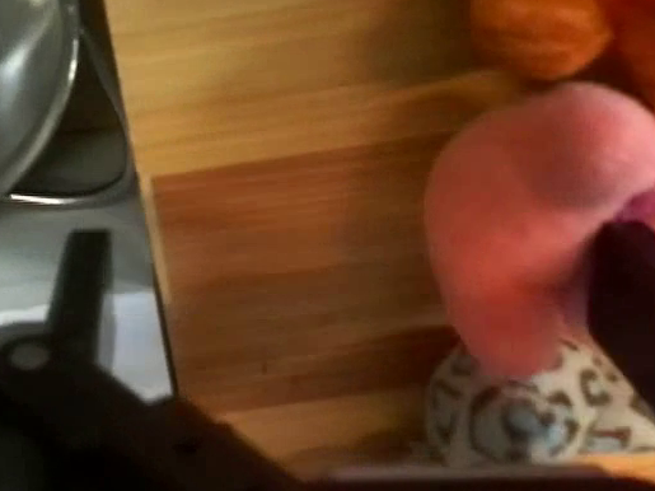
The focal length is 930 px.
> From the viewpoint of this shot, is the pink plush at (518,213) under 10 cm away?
Nope.
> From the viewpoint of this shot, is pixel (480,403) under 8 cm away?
Nope.
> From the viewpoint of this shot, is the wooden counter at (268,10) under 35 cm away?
Yep.
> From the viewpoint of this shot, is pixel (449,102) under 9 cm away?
Nope.
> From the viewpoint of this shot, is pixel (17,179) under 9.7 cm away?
Nope.
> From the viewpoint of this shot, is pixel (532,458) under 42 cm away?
Yep.
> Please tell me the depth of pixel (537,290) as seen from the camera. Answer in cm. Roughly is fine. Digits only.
16
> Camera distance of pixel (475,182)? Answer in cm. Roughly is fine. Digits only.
16
